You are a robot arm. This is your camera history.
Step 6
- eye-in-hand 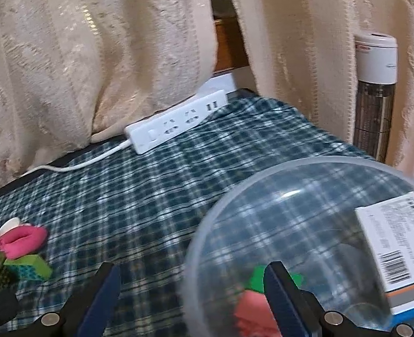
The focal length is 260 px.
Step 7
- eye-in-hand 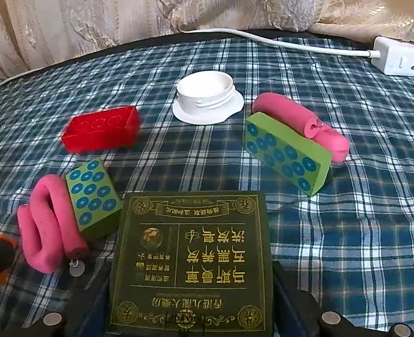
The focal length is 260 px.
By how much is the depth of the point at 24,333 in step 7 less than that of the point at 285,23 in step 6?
39.2 cm
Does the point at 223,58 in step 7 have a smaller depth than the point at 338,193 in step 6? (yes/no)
No
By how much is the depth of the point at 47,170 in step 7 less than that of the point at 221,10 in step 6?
26.9 cm
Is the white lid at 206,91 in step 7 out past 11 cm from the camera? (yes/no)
Yes
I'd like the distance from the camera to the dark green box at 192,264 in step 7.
9.6 cm
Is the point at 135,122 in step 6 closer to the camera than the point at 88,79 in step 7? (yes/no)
No
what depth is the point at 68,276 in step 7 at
13.4 cm
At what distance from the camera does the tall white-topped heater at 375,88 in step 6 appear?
45.7 cm
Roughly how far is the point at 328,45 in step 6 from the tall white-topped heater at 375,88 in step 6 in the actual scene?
15.3 cm
